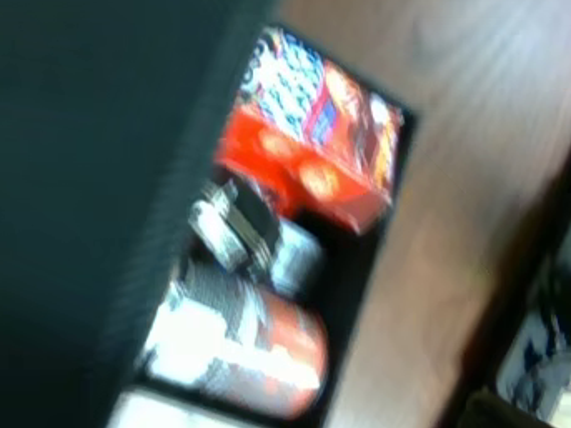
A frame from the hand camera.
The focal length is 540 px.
Measured from the camera, the spot at pixel (x=350, y=297) is 30.2 centimetres away.
Measured from the camera, the spot at pixel (x=516, y=353) is 43.9 centimetres away.
Measured from the camera, the spot at pixel (x=455, y=292) is 44.8 centimetres away.
Measured from the camera, the spot at pixel (x=382, y=390) is 40.4 centimetres away.
Measured from the camera, the spot at pixel (x=372, y=150) is 29.3 centimetres away.
Measured from the camera, the spot at pixel (x=521, y=302) is 47.5 centimetres away.
The spot at pixel (x=418, y=79) appears at a camera distance of 44.2 centimetres.
